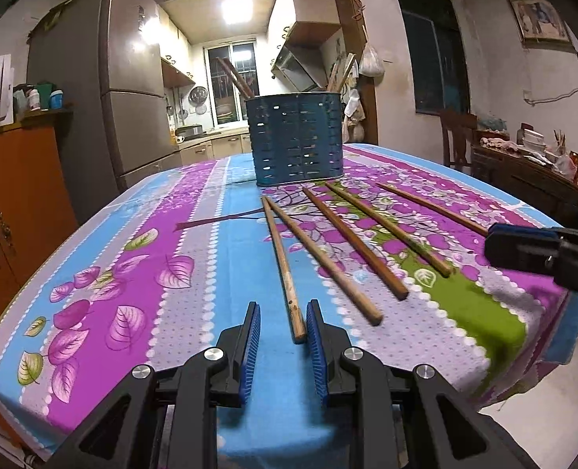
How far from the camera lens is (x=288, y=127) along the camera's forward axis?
330 millimetres

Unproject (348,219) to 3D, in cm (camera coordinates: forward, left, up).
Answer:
(23.8, -6.0, 1.5)

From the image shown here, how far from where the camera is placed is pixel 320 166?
1.198 feet

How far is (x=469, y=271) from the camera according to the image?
0.14m

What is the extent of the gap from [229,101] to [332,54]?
1.99 meters

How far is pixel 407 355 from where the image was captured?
0.320 ft

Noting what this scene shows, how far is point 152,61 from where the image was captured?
2.908 feet

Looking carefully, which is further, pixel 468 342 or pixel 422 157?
pixel 422 157

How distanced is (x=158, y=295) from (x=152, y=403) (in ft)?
0.38

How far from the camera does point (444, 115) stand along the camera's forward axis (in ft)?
4.84

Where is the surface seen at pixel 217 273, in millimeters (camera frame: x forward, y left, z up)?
(177, 54, -29)

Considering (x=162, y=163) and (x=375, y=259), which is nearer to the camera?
(x=375, y=259)

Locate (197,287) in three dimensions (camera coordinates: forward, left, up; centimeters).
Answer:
(16.3, 6.5, -3.8)

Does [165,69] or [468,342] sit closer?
[468,342]

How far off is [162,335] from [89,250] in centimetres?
22.3

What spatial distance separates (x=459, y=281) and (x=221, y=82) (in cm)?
387.3

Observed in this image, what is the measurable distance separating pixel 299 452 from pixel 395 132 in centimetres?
179.9

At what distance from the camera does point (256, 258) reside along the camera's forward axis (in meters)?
0.19

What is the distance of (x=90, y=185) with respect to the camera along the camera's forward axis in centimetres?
73.1

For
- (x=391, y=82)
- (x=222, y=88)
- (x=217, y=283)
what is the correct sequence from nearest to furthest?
(x=217, y=283) < (x=391, y=82) < (x=222, y=88)

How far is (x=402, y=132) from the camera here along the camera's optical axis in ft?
4.93

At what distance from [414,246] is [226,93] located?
3.78 meters

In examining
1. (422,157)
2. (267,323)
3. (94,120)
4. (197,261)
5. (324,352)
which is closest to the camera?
(324,352)
